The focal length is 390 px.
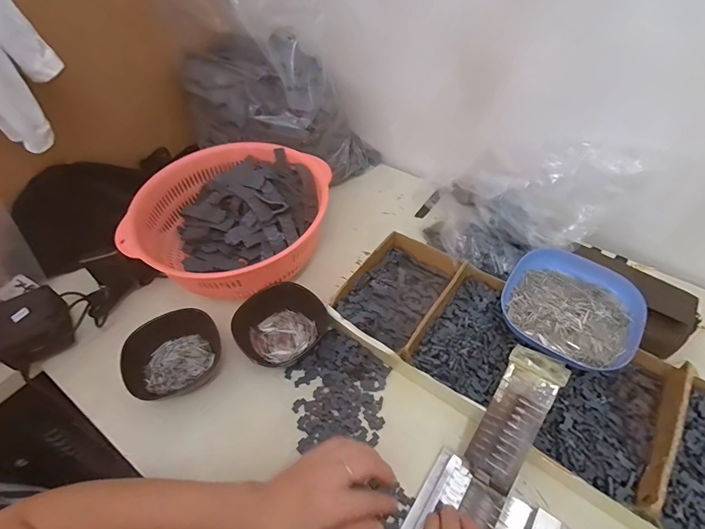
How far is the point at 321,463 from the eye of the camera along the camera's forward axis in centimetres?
34.4

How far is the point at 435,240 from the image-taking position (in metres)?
0.592

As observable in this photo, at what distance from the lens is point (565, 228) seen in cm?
54.1

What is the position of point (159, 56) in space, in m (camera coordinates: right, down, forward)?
(-0.314, -0.338, 0.640)

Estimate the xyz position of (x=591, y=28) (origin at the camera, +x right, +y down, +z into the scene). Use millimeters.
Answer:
(446, -442, 736)

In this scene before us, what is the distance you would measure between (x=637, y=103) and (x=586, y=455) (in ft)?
2.232

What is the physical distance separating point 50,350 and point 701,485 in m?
0.716

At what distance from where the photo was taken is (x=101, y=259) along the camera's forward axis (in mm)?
522

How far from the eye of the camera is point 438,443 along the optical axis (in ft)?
1.406

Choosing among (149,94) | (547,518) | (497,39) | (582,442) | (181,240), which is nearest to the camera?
(547,518)

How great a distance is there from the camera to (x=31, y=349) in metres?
0.471

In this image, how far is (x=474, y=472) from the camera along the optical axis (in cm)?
38.5

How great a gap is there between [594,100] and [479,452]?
0.730 meters

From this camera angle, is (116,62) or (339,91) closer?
(116,62)

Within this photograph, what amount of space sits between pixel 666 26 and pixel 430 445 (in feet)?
2.708

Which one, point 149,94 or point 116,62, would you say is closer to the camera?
point 116,62

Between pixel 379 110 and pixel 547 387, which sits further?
pixel 379 110

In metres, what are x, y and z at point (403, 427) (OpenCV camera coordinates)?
(0.057, 0.182, 0.439)

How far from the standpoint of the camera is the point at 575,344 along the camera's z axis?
0.437m

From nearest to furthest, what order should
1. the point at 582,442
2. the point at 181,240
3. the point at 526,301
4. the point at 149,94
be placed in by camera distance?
the point at 582,442, the point at 526,301, the point at 181,240, the point at 149,94

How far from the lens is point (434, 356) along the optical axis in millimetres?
454

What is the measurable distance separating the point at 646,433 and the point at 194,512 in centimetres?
43.3

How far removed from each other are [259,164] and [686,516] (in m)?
0.642
